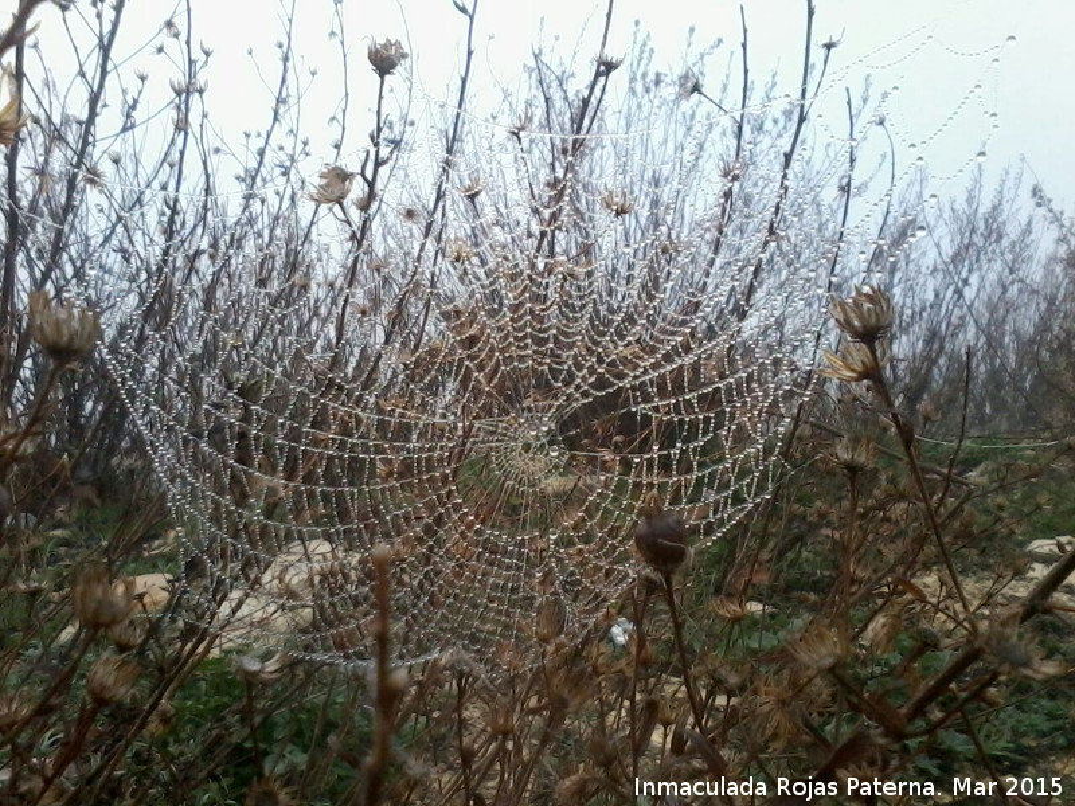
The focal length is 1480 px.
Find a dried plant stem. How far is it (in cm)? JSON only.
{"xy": [918, 477], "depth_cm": 36.7}
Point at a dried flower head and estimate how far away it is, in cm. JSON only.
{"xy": [62, 328], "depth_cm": 39.2}
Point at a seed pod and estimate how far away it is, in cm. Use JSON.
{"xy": [101, 599], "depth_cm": 37.5}
